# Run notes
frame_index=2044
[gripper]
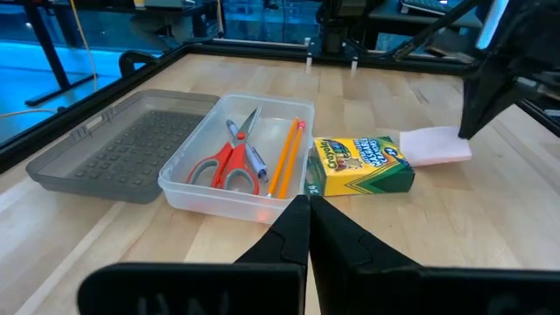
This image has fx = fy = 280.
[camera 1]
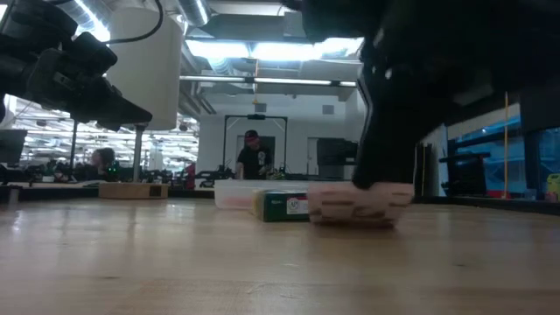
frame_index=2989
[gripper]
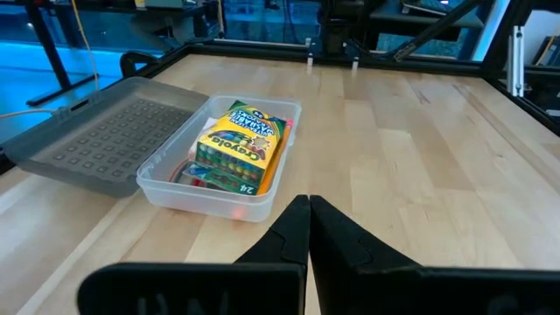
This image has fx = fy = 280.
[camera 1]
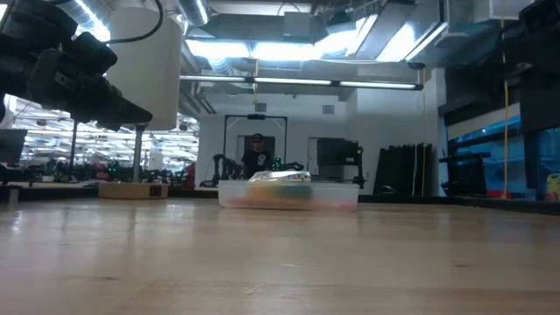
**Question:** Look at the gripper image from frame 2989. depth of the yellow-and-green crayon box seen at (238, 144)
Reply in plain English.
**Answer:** It's about 28.8 cm away.

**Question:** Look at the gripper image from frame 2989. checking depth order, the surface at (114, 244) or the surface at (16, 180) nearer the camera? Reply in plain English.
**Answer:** Should be the surface at (114, 244).

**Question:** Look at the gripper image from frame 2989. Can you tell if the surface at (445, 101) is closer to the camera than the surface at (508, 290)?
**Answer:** No

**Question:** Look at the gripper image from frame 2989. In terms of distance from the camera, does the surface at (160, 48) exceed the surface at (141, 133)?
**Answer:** Yes

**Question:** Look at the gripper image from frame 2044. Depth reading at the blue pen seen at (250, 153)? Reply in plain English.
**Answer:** It's about 33.0 cm away.

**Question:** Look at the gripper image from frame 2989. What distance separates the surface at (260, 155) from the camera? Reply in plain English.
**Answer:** Depth: 29.0 cm.

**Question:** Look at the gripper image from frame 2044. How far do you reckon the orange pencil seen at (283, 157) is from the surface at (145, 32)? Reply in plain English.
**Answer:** My estimate is 305.9 cm.

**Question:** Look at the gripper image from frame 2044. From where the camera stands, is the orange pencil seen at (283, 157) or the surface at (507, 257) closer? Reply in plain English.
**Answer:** The surface at (507, 257), I think.

